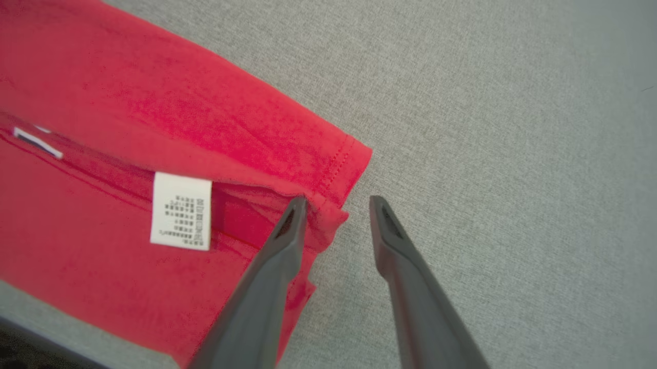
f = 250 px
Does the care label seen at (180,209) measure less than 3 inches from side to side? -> yes
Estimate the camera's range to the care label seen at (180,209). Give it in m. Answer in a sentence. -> The care label seen at (180,209) has a depth from the camera of 0.123 meters.
